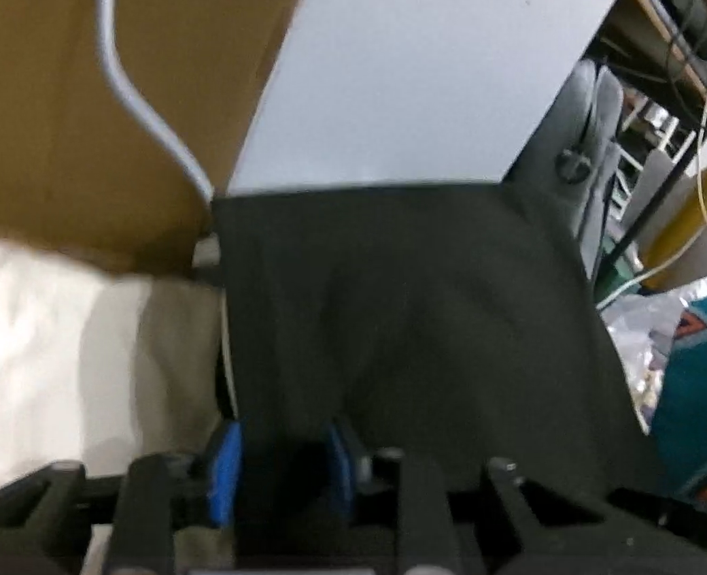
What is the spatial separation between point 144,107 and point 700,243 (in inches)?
37.61

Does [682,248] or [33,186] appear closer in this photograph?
[33,186]

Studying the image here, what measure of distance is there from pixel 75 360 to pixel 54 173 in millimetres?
132

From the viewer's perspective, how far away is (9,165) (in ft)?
0.85

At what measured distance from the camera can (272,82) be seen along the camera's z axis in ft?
0.93

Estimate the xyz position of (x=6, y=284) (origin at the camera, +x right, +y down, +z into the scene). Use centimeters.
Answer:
(-18.7, -0.4, 22.7)

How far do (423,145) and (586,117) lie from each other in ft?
0.55

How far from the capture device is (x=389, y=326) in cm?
24.7

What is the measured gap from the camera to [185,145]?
28.4 cm

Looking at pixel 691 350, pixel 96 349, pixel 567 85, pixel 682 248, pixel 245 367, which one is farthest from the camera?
pixel 682 248

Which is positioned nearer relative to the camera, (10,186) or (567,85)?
(10,186)

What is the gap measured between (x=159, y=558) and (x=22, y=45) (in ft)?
0.93

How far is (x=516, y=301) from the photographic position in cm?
29.0

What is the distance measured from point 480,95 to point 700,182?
0.77 meters

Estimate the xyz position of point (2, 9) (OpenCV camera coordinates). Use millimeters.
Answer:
(-185, -159, 196)

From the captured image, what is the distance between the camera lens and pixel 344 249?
275mm

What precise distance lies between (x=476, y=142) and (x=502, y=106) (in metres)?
0.04

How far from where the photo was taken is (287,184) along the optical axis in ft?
1.10

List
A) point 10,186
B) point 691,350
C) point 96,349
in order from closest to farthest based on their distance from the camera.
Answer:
point 96,349
point 10,186
point 691,350

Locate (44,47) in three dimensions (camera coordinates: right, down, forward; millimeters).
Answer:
(-167, -138, 220)

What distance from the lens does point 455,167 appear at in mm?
370

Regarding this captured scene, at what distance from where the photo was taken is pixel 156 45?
0.778ft

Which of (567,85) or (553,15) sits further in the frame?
(567,85)
